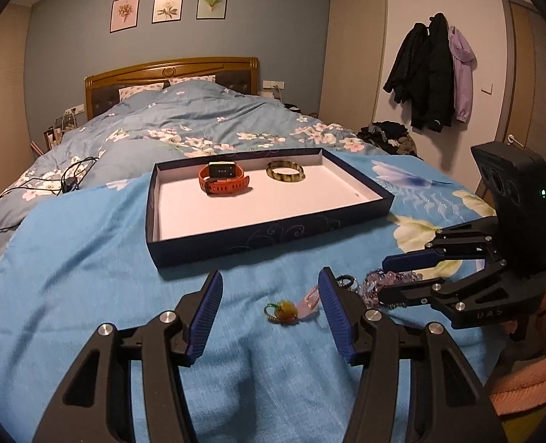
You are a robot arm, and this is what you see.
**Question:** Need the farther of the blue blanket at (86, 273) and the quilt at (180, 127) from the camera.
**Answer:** quilt

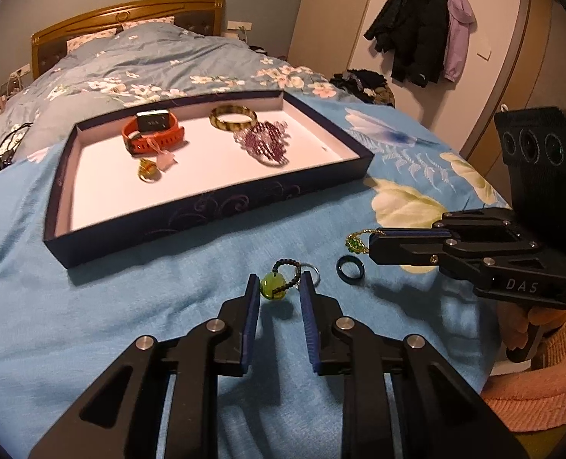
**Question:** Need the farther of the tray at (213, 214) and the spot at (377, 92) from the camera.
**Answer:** spot at (377, 92)

